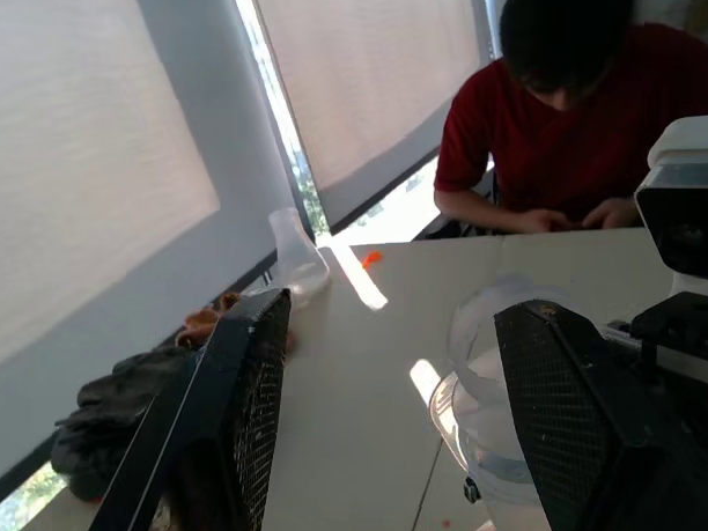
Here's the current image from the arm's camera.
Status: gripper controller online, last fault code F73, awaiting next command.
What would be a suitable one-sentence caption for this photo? A gripper reaches over a white table with clear containers while a person sits on the far side.
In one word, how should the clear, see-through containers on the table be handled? Gently
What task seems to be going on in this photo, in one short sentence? A gripper seems to be reaching toward a clear container on the table.
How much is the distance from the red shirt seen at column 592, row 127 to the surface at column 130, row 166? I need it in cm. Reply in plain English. The distance from the red shirt seen at column 592, row 127 to the surface at column 130, row 166 is 88.5 centimeters.
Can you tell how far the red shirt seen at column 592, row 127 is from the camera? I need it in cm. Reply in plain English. From the viewpoint of this photo, the red shirt seen at column 592, row 127 is 91.0 centimeters away.
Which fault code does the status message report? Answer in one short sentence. The last fault code reported is F73.
